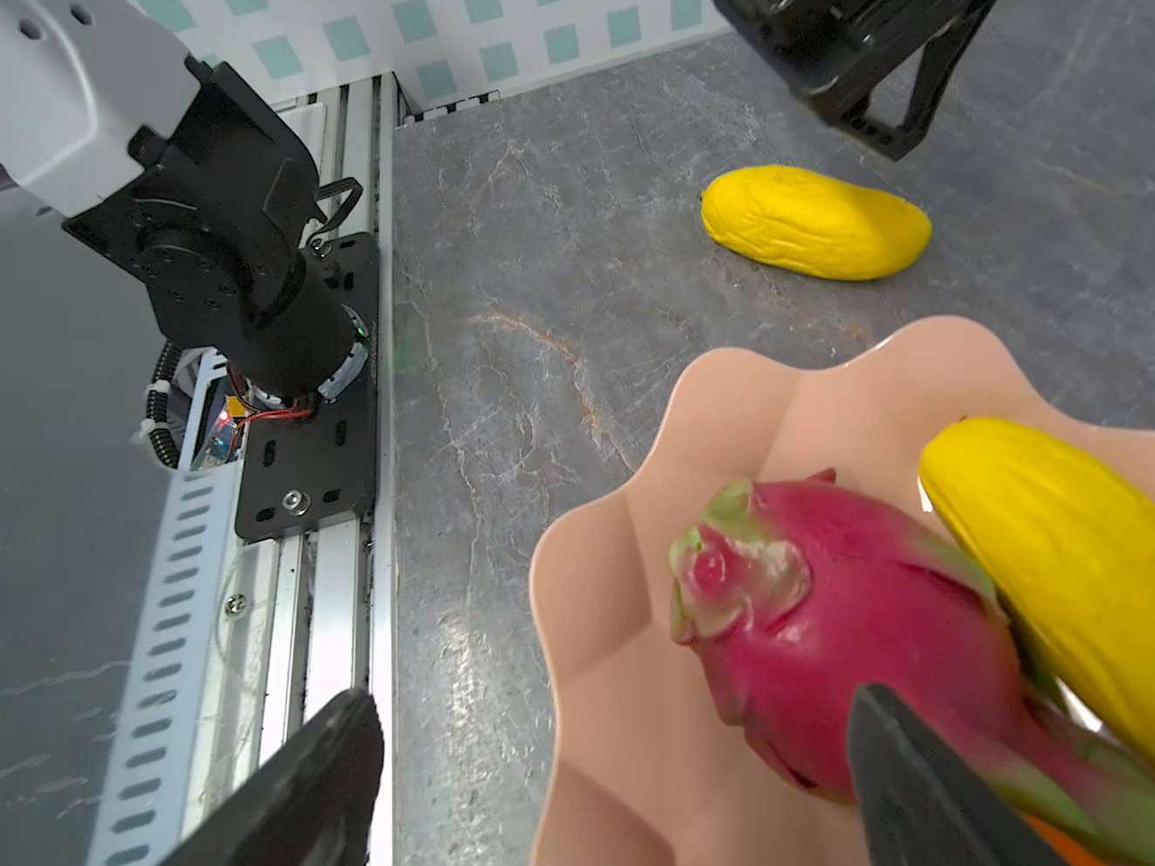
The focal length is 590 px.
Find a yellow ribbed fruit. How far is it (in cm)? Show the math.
Pixel: (818, 226)
Opposite edges: (703, 195), (920, 252)
Size in the image = √((920 - 703)² + (252 - 195)²) = 224 px
Actual size ≈ 11.9 cm
Distance from the camera = focal length × actual size / size in the image = 590 × 11.9 / 224 = 31.3 cm
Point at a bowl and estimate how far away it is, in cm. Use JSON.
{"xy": [684, 845], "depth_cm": 19.4}
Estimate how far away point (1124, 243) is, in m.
0.322
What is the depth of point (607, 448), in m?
0.303
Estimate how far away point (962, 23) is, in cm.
18.2
